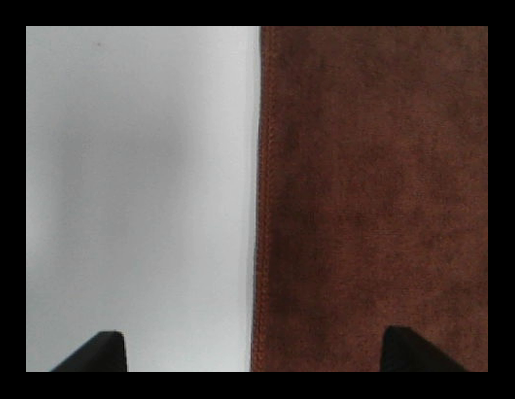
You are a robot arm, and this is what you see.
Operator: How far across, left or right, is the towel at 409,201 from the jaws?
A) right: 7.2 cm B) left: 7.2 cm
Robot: A
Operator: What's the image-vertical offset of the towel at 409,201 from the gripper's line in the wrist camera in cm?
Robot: up: 1.1 cm
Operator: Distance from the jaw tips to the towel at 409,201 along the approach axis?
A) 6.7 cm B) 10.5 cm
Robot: B
